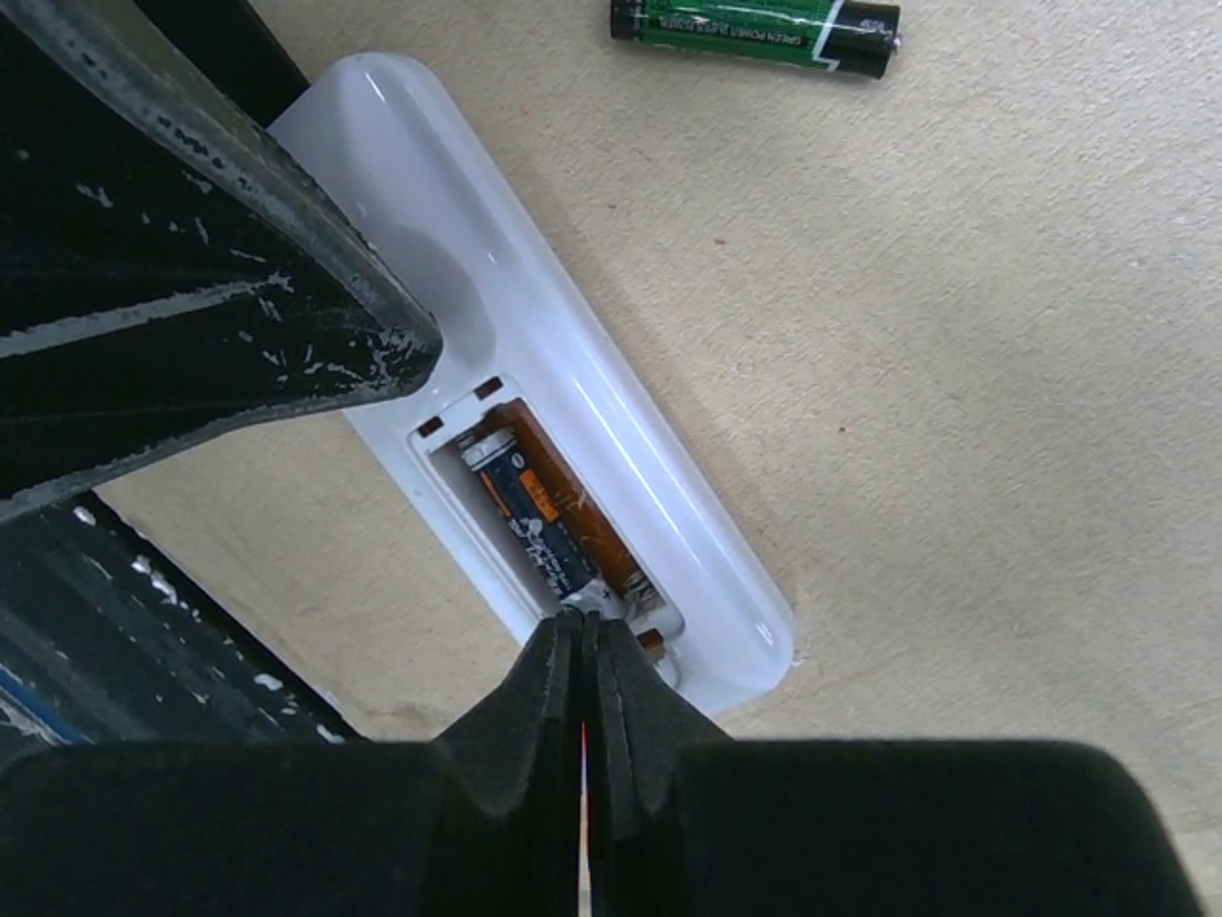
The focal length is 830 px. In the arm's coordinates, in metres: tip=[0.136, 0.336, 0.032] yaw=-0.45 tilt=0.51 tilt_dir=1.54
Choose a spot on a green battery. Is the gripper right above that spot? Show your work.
Green battery: at (791, 42)
Where the gripper would land: (611, 559)
Error right in the image ~ 0.029 m
Error up in the image ~ 0.093 m
Image right, in the arm's axes = (cos(yaw), sin(yaw)) = (cos(-0.45), sin(-0.45)) = (0.900, -0.435)
Image up, in the arm's axes = (-sin(yaw), cos(yaw)) = (0.435, 0.900)
Move = error right * image right + error up * image up = 0.029 * (0.900, -0.435) + 0.093 * (0.435, 0.900) = (0.067, 0.071) m
Goal = tip + move = (0.136, 0.336) + (0.067, 0.071) = (0.203, 0.407) m
Length of the move = sqrt(0.067**2 + 0.071**2) = 0.098 m
Lined up (within 0.02 m)? 0.098 >= 0.02, so no
